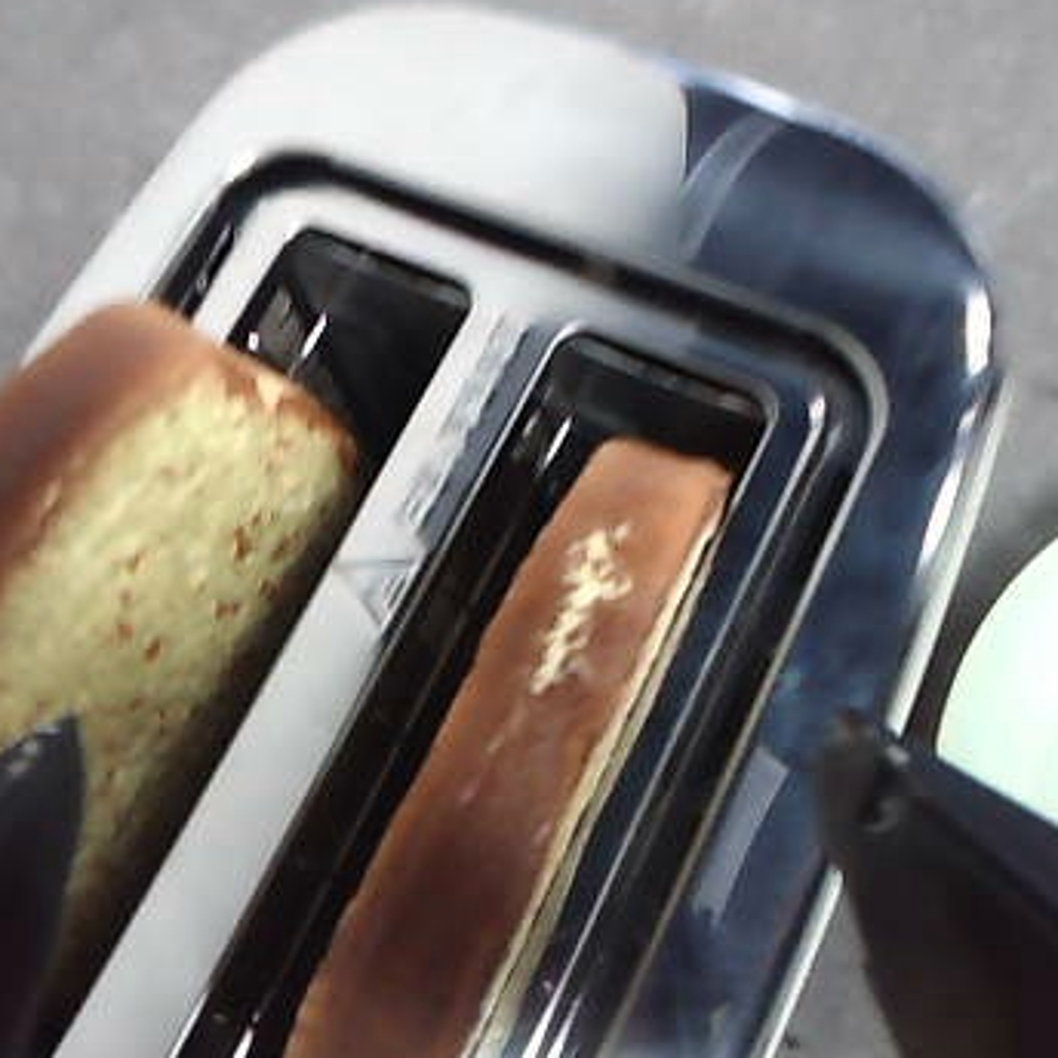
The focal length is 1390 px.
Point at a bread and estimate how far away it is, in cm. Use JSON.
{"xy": [447, 905], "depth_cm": 15.8}
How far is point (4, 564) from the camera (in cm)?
18.0
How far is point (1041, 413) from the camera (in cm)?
39.9
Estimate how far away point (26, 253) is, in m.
0.475
